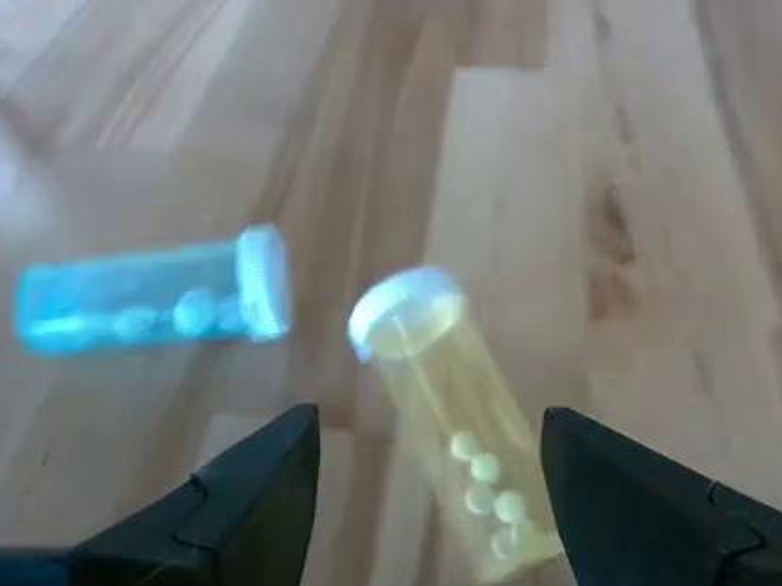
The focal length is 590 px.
- If each half of the frame held a separate inventory, which half's inventory, right or left, would contain the light blue bottle at pixel column 151, row 308?
- left
- Going from the top of the image toward the bottom, which do you get to later: the light blue bottle at pixel column 151, row 308 or the yellow bottle at pixel column 461, row 448?
- the yellow bottle
- If I put my fingers on the left side of the light blue bottle at pixel column 151, row 308, from the camera's view, are they between the light blue bottle at pixel column 151, row 308 and the yellow bottle at pixel column 461, row 448?
- no
